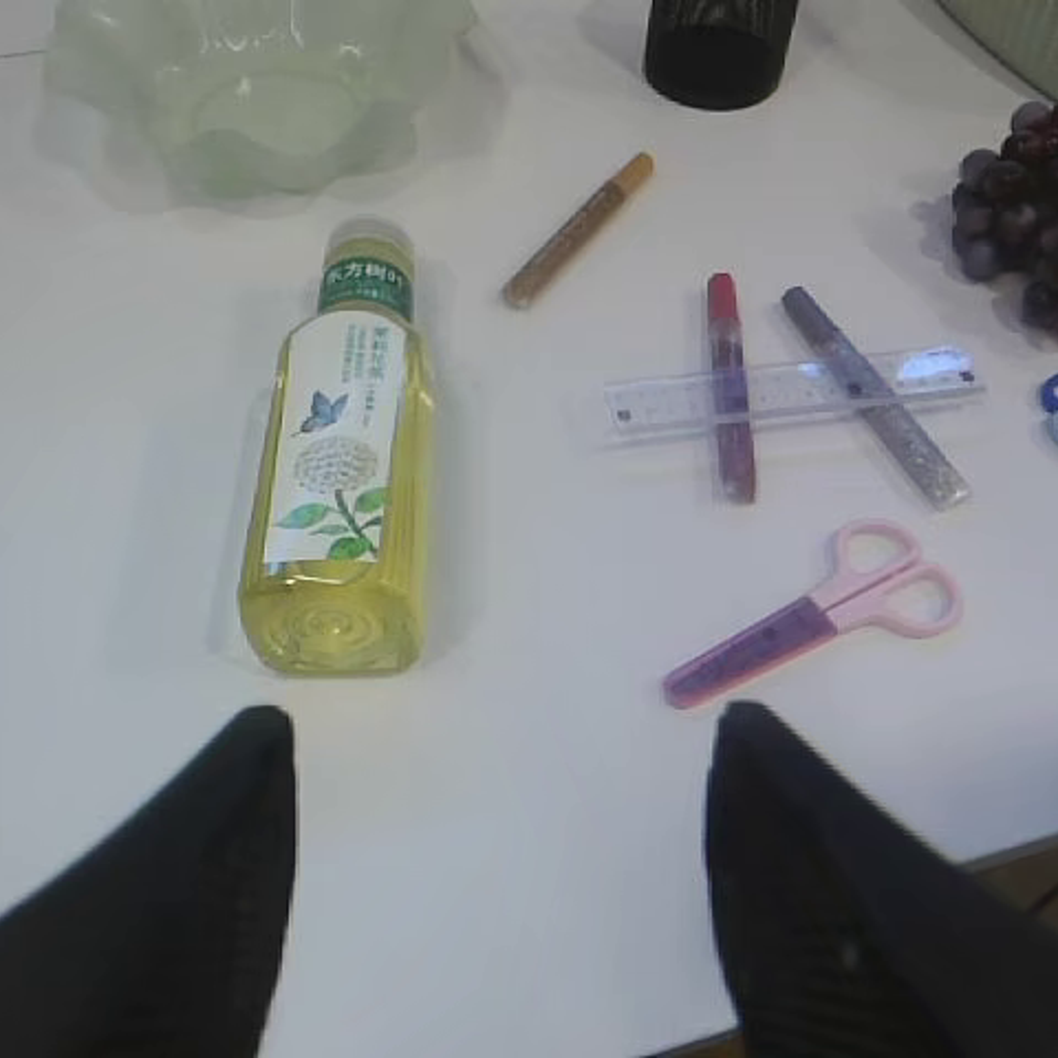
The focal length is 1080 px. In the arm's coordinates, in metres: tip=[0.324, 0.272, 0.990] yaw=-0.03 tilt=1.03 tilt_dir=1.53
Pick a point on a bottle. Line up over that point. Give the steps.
Bottle: at (340, 474)
Going straight down, the gripper lands: below the picture
Offset right in the picture ~ -0.046 m
Offset up in the picture ~ 0.182 m
Picture right, in the arm's axes = (cos(yaw), sin(yaw)) = (cos(-0.03), sin(-0.03)) = (1.000, -0.030)
Picture up, in the arm's axes = (-sin(yaw), cos(yaw)) = (0.030, 1.000)
Move = offset right * picture right + offset up * picture up = -0.046 * (1.000, -0.030) + 0.182 * (0.030, 1.000) = (-0.041, 0.183) m
Target = tip + move = (0.324, 0.272) + (-0.041, 0.183) = (0.283, 0.455) m
Distance to move = sqrt((-0.041)**2 + 0.183**2) = 0.188 m
Already lined up (within 0.02 m)? 0.188 >= 0.02, so no
